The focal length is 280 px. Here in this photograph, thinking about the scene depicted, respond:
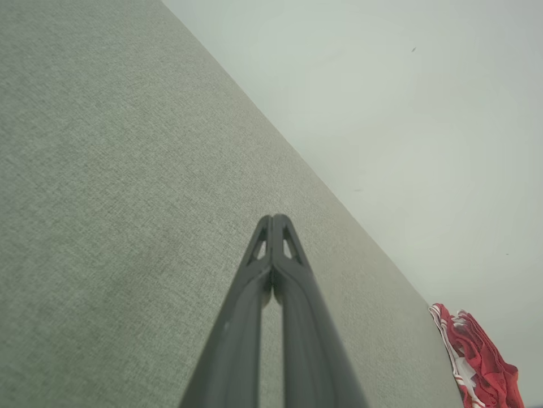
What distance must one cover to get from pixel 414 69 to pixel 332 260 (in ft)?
1.46

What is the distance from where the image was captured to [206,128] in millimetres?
269

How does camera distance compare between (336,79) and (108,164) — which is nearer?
(108,164)

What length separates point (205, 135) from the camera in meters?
0.26

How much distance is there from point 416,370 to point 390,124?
18.50 inches

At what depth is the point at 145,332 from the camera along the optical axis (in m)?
0.14

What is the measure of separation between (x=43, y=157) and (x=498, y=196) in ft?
2.72

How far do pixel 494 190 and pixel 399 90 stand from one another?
0.34 meters

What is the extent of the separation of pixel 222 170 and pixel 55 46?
0.494ft

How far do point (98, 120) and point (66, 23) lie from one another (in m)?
0.10

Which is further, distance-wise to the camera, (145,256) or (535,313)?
(535,313)

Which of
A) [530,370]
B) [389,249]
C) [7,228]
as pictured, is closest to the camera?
[7,228]

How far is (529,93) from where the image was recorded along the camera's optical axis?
20.35 inches

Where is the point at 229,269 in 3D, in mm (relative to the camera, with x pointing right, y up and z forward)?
(-31, -48, 200)

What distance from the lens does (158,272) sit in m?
0.16

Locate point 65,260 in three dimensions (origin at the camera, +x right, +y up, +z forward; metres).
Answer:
(-0.103, -0.028, 0.131)

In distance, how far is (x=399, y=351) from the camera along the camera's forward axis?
33.0 cm

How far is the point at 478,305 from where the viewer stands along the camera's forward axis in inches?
32.12

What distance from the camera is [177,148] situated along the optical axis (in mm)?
223

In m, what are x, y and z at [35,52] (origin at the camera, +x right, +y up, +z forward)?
(-0.157, 0.101, 0.174)

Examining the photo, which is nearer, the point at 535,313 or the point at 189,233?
the point at 189,233

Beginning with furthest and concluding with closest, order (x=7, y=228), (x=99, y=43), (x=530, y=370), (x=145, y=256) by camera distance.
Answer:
1. (x=530, y=370)
2. (x=99, y=43)
3. (x=145, y=256)
4. (x=7, y=228)

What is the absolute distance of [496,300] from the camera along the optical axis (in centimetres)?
79.5
